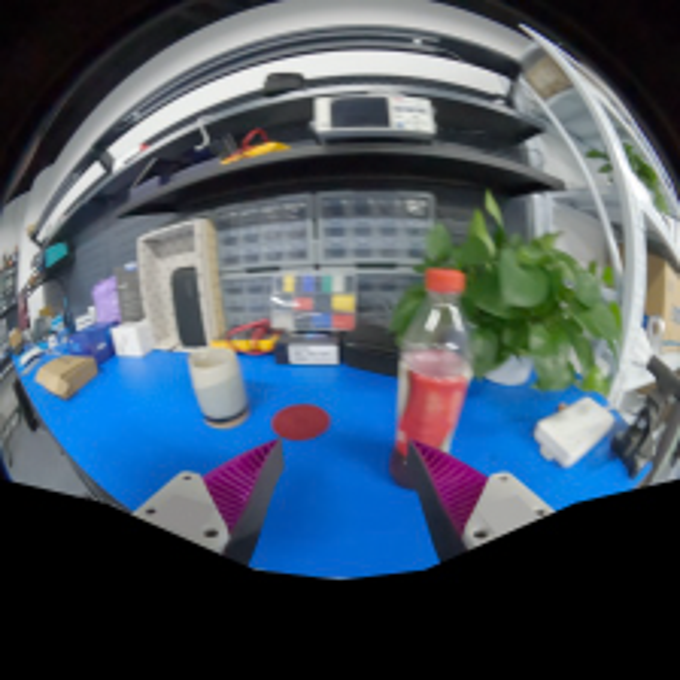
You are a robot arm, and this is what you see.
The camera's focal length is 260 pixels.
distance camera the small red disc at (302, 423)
around 14.9 inches

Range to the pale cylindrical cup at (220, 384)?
around 13.4 inches

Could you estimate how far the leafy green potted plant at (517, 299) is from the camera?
around 9.5 inches

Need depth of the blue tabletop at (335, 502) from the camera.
around 9.4 inches

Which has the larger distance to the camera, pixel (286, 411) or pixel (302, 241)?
pixel (302, 241)

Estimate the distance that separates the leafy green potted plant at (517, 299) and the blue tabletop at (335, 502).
around 11.5 inches

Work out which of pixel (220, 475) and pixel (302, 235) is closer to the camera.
pixel (220, 475)

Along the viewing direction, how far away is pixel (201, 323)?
around 24.4 inches

